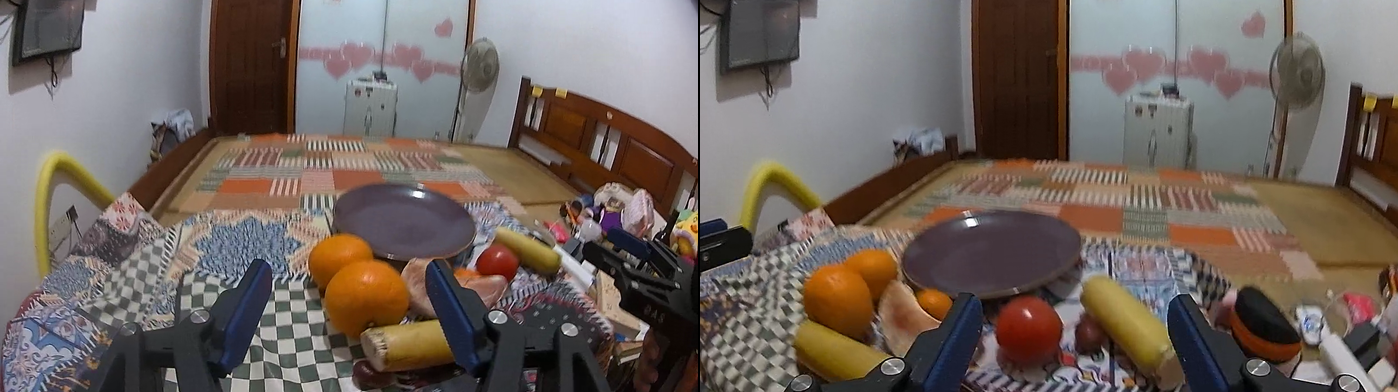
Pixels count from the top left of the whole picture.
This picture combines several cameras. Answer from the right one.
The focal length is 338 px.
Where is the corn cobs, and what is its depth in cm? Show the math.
Position in the image: (1129, 329)
Opposite edges: (1118, 347), (1155, 314)
Size in pixels = sqrt((1155 - 1118)^2 + (347 - 314)^2) = 50 px
Real size: about 3.5 cm
Distance = focal length * real size / size in pixels = 338 * 3.5 / 50 = 23.7 cm
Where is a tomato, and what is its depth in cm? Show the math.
Position in the image: (1027, 329)
Opposite edges: (995, 333), (1063, 333)
Size in pixels = 1063 - 995 = 68 px
Real size: about 4.7 cm
Distance = focal length * real size / size in pixels = 338 * 4.7 / 68 = 23.4 cm
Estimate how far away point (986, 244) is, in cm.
38.0
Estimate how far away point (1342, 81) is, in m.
1.191
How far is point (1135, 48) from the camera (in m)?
1.924
